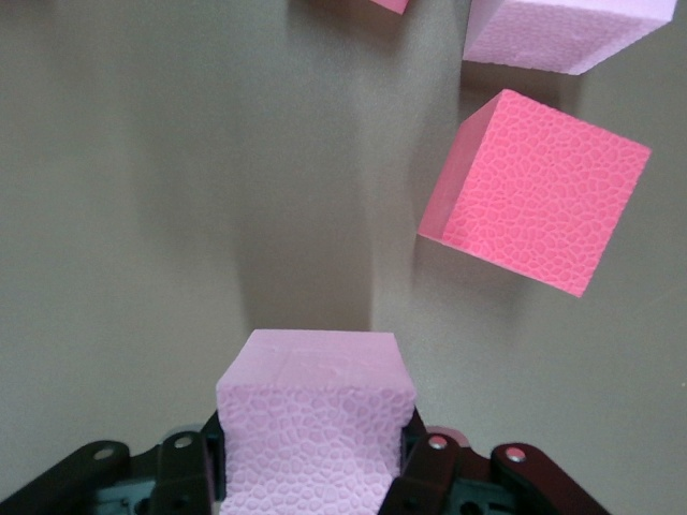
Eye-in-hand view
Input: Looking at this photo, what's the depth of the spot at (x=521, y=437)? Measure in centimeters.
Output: Roughly 23.1 cm from the viewpoint.
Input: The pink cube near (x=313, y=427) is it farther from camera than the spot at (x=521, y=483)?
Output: yes
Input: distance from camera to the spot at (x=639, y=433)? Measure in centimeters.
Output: 22.9 cm.
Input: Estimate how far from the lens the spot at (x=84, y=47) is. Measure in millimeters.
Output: Estimated at 207 mm.
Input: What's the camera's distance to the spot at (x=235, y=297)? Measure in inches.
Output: Looks like 8.8 in.
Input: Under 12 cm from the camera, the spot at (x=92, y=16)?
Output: no
